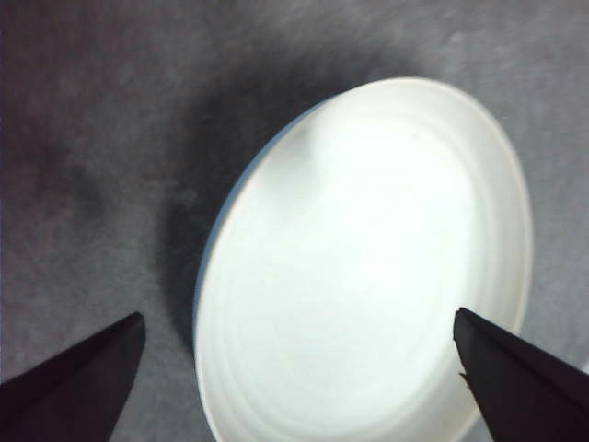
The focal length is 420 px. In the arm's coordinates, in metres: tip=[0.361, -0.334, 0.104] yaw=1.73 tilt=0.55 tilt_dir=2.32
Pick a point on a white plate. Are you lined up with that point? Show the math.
White plate: pixel (377, 218)
Where the gripper would land: (235, 280)
Error right in the picture ≈ 0.079 m
Error up in the picture ≈ 0.025 m
Picture right, in the arm's axes = (cos(yaw), sin(yaw)) = (cos(1.73), sin(1.73)) = (-0.159, 0.987)
Picture up, in the arm's axes = (-sin(yaw), cos(yaw)) = (-0.987, -0.159)
Move = error right * picture right + error up * picture up = 0.079 * (-0.159, 0.987) + 0.025 * (-0.987, -0.159) = (-0.037, 0.074) m
New position = tip + move = (0.361, -0.334) + (-0.037, 0.074) = (0.324, -0.260) m
Distance to move = sqrt((-0.037)^2 + 0.074^2) = 0.083 m
Lined up (within 0.02 m)? 0.083 >= 0.02, so no
